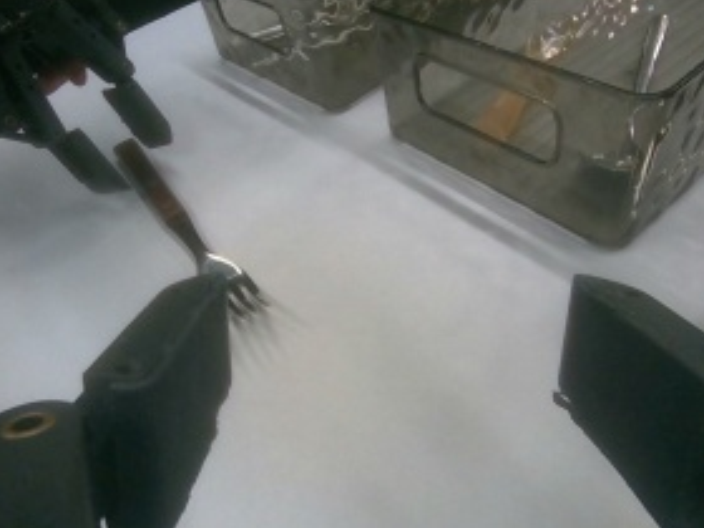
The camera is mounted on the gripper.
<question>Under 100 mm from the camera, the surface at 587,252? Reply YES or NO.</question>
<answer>NO</answer>
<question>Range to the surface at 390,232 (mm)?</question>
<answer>271</answer>
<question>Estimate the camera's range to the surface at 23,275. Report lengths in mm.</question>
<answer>295</answer>
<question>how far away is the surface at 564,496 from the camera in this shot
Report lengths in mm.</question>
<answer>175</answer>
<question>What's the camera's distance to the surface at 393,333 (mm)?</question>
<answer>229</answer>
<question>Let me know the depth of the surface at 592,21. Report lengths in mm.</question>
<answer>373</answer>
